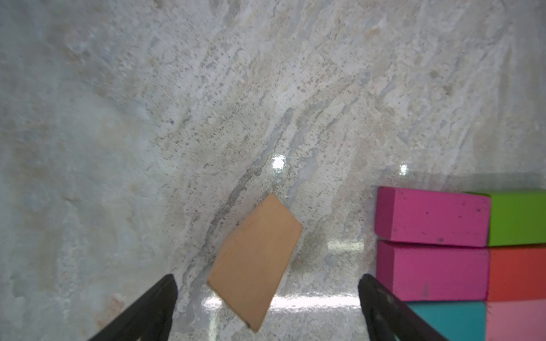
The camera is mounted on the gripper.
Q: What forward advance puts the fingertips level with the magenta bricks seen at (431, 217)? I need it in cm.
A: Approx. 2.5 centimeters.
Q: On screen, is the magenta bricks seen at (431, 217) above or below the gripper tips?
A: Above.
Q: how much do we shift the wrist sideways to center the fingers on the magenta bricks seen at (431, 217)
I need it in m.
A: 0.093 meters to the right.
